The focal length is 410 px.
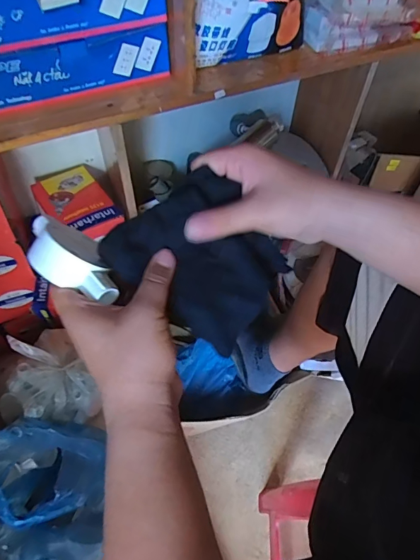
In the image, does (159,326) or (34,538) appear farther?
(34,538)

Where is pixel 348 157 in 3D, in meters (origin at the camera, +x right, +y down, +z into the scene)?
(0.313, -0.276, 0.917)

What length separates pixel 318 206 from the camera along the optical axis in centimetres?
32.4

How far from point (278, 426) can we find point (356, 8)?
0.866 metres

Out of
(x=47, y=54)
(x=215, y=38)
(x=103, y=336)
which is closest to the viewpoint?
(x=103, y=336)

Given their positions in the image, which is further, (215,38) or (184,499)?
(215,38)

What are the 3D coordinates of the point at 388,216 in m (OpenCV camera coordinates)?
(0.142, -0.050, 0.324)

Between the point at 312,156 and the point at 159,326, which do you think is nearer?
the point at 159,326

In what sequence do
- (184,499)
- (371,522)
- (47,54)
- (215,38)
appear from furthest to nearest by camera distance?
(215,38), (47,54), (371,522), (184,499)

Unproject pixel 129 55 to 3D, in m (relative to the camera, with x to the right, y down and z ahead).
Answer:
(-0.120, -0.333, 0.604)

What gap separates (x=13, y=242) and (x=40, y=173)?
0.633 ft

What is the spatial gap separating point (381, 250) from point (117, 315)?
0.723 ft

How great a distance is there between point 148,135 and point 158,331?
2.357 ft

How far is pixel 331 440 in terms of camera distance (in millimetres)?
979

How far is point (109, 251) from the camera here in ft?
1.059

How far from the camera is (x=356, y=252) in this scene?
356mm

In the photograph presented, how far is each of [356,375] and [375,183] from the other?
0.589 m

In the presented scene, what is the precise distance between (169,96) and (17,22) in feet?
0.741

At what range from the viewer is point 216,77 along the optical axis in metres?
0.667

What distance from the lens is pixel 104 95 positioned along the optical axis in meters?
0.617

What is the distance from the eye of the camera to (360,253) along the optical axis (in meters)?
0.355

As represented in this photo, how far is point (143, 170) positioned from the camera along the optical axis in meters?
0.938

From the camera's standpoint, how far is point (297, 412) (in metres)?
1.018
